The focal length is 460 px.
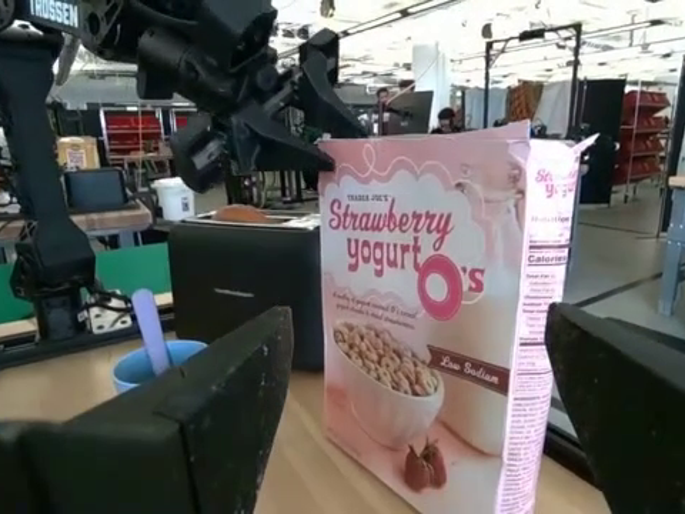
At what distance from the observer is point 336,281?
38.0cm

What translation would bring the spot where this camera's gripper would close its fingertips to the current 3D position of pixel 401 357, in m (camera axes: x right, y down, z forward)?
(0.026, 0.055, 0.223)

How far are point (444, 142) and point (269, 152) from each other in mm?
143

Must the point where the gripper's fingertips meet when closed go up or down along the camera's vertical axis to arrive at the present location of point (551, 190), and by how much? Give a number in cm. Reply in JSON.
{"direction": "up", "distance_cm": 5.3}

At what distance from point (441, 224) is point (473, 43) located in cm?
544.0

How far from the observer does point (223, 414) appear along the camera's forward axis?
0.235 ft

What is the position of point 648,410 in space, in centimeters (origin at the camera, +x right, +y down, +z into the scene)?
(4.8, 2.4, 6.9)

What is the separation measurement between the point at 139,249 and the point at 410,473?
165.8 cm

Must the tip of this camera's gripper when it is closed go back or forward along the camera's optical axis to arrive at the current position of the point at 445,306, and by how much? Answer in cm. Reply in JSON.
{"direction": "forward", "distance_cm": 18.2}

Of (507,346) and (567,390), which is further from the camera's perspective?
(507,346)

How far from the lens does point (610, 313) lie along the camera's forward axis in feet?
8.858

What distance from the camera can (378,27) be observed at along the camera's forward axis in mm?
5192

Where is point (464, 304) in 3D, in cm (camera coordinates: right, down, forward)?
(7.5, 2.9, 27.9)

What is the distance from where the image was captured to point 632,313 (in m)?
2.687

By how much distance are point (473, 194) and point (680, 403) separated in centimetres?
21.1

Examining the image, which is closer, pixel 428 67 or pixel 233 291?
pixel 233 291

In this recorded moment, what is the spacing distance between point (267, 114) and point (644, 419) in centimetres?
34.3

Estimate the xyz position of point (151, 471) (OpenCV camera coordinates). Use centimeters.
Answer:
(-2.2, 2.5, 5.4)

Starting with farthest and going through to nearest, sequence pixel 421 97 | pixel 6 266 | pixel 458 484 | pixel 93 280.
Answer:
pixel 421 97 > pixel 6 266 > pixel 93 280 > pixel 458 484

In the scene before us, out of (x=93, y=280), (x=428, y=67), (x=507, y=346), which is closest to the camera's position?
(x=507, y=346)

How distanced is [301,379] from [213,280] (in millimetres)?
163

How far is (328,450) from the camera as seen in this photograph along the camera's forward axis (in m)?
0.429

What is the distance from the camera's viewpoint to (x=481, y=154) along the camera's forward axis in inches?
10.06

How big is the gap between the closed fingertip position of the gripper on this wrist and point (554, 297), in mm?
178

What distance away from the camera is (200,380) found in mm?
71

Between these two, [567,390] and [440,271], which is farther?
[440,271]

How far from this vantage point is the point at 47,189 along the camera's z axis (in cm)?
61.0
